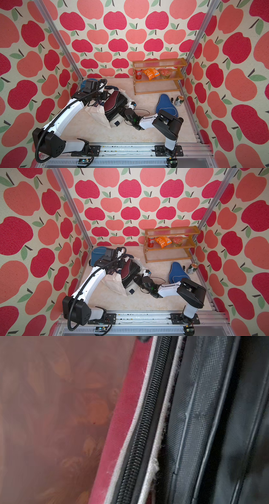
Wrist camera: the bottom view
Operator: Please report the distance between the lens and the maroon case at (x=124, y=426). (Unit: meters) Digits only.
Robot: 0.150
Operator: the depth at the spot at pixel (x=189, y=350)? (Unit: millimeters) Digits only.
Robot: 123
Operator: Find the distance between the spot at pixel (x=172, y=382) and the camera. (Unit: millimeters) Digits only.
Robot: 136
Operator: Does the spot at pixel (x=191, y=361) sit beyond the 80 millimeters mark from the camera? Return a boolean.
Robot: true
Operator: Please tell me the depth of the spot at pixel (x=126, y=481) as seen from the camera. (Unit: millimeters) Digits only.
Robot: 136
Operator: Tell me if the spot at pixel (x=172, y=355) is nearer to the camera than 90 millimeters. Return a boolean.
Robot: false
